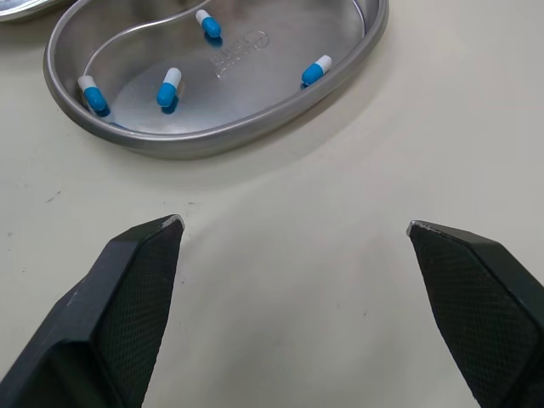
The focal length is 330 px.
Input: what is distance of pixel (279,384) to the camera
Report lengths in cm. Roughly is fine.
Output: 11
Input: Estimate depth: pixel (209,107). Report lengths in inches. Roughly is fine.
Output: 7
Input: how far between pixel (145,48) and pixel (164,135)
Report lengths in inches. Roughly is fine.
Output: 3
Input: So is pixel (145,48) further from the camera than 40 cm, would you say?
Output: no
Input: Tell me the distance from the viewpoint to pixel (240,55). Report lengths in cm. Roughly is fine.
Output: 18
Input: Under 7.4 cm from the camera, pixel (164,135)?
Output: no
